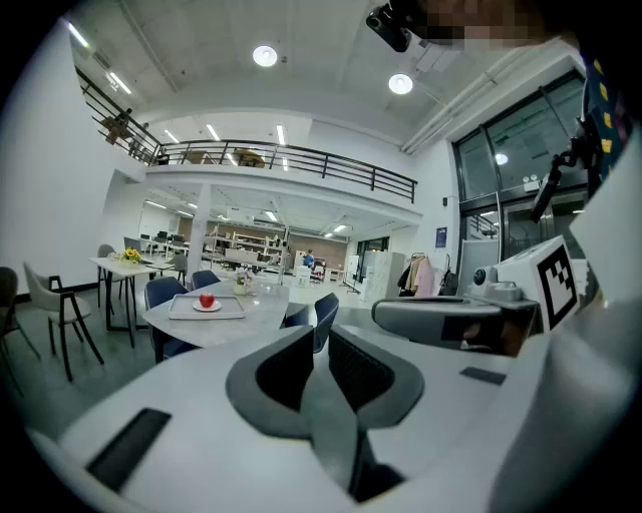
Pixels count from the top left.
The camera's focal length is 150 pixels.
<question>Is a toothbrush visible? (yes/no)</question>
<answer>no</answer>
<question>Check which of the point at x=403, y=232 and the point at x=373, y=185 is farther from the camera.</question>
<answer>the point at x=403, y=232</answer>
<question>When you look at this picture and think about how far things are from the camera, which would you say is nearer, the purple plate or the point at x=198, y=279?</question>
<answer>can't see any purple plate</answer>
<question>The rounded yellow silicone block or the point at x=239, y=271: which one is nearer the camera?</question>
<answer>no rounded yellow silicone block visible</answer>
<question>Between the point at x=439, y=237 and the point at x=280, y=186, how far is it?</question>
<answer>373 cm</answer>
